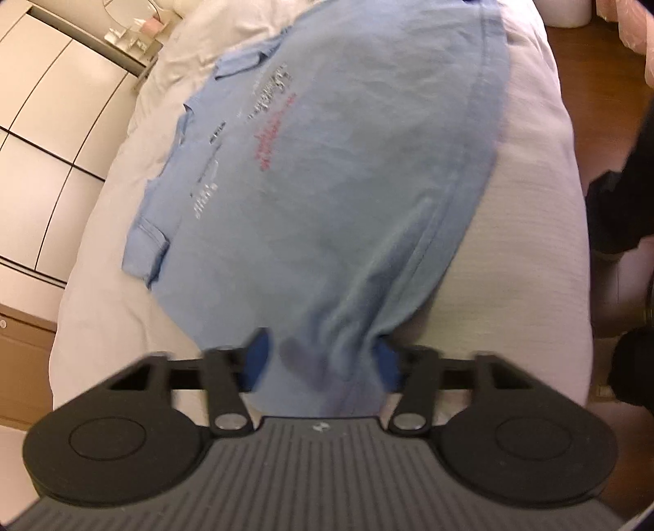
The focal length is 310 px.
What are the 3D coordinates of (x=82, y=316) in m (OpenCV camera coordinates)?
(-0.612, 0.110, 0.590)

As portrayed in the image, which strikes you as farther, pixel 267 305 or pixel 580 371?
pixel 267 305

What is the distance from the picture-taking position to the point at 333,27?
24.3 centimetres

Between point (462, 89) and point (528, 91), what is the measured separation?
0.051 metres

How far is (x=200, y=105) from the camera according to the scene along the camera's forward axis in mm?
458

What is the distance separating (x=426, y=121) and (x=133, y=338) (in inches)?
15.76

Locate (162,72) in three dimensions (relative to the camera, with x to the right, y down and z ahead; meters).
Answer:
(-0.533, -0.653, 0.741)

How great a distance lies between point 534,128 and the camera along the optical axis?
0.136 meters

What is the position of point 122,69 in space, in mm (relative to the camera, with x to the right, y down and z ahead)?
(-1272, -1266, 1283)

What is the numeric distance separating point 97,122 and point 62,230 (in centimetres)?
77.9

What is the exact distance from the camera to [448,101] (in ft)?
0.507

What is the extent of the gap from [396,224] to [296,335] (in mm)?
83

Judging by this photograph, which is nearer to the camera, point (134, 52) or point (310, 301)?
point (310, 301)

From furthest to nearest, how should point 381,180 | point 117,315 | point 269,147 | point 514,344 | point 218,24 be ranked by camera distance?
point 218,24 > point 117,315 > point 269,147 > point 381,180 > point 514,344

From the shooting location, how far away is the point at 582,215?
116 millimetres

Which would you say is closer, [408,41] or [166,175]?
[408,41]

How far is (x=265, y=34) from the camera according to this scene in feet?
1.418

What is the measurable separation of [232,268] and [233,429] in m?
0.177

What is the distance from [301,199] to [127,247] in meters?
0.416

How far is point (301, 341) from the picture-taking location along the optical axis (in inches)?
6.70

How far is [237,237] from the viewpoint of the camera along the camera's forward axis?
9.07 inches

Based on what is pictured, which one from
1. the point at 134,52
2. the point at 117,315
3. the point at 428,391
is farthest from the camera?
the point at 134,52

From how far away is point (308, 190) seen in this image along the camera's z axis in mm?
197
